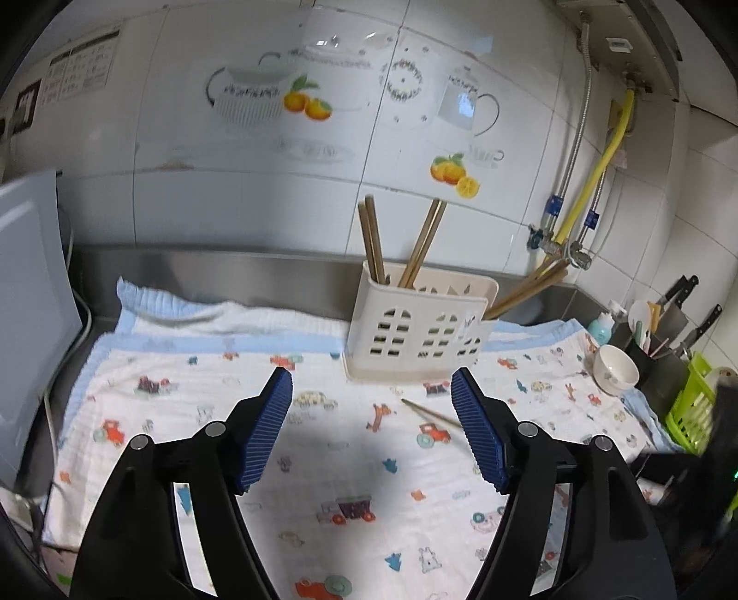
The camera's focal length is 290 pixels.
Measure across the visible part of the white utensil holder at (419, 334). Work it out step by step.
Physical size: about 15.4 cm
Opposite edges: (414, 381), (428, 267)
Apparent size = sqrt((428 - 414)^2 + (381 - 267)^2) = 115 px
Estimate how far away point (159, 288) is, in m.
0.332
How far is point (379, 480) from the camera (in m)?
0.241
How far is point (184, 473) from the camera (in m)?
0.057
